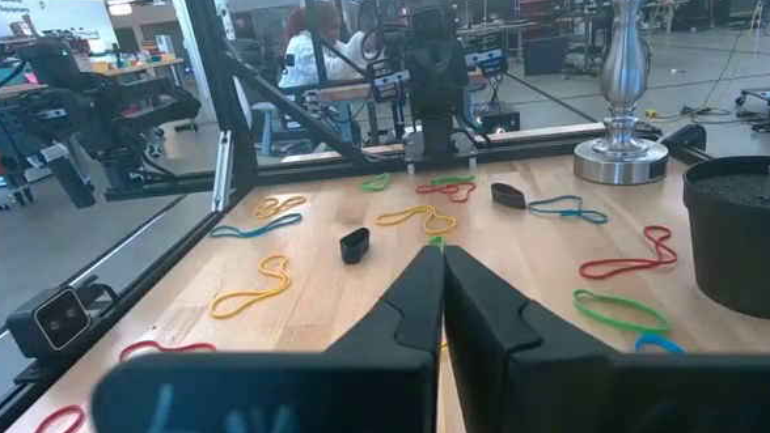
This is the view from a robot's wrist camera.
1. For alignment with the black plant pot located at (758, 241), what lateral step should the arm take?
Right 9.4 inches.
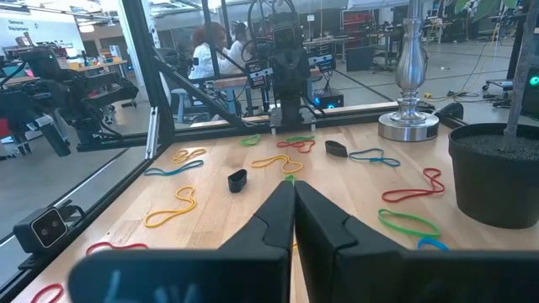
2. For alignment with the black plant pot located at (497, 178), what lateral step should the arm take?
Right 9.4 inches.
